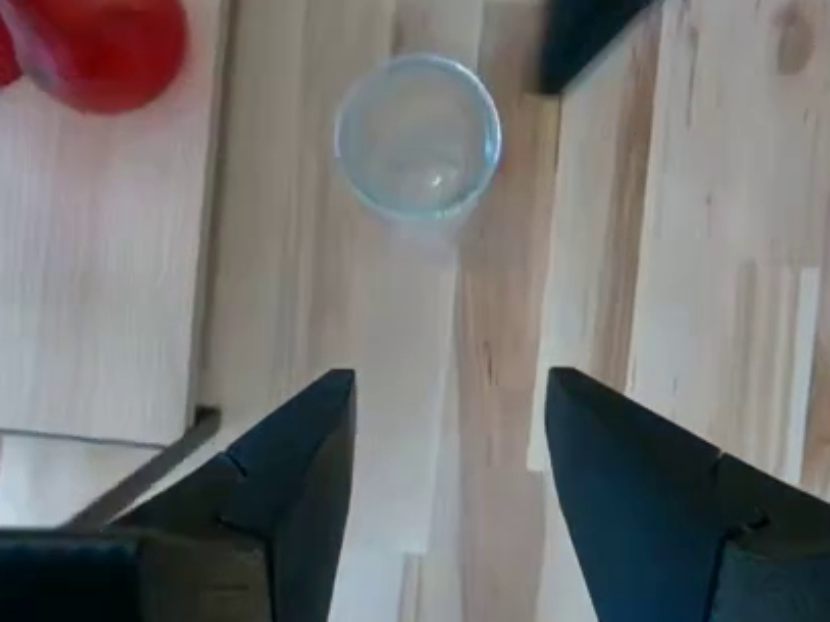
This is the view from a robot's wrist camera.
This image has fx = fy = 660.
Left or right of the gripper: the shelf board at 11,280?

Relative to the end effector, the shelf board at 11,280 falls on the left.

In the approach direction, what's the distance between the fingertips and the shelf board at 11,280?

Moving straight along its axis, the tool tip reaches the level of the shelf board at 11,280 after 6.9 in.

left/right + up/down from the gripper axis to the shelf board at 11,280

To line the gripper up with the shelf board at 11,280 in its own frame, it should move 7.2 in to the left and 1.6 in down.

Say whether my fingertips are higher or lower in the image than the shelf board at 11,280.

In the image, the fingertips appear lower than the shelf board at 11,280.

